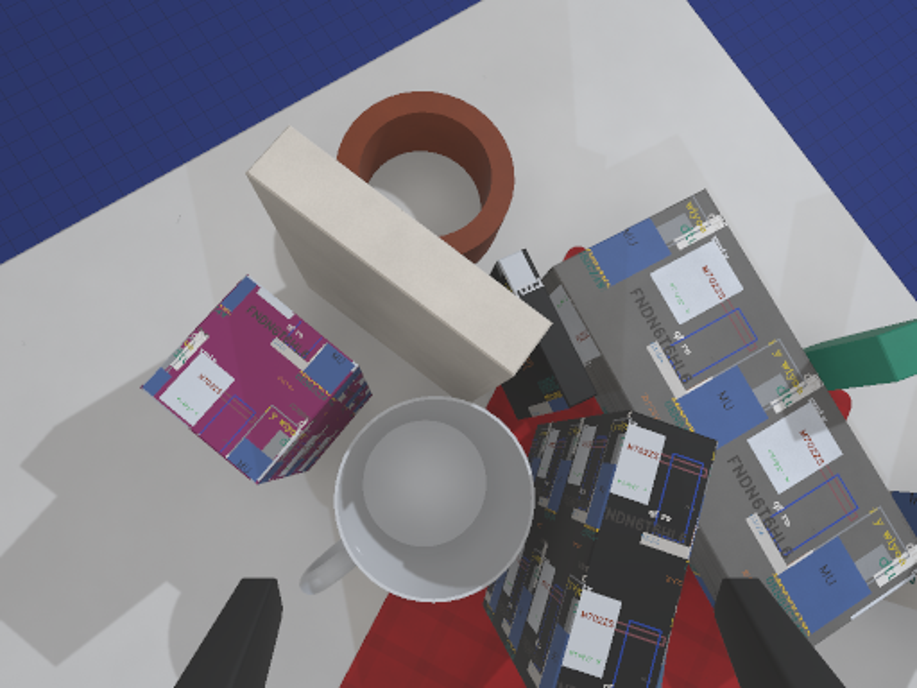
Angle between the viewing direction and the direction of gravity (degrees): 11
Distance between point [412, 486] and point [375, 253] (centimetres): 18.3
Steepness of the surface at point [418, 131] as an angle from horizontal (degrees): 90
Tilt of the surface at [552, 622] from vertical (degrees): 0
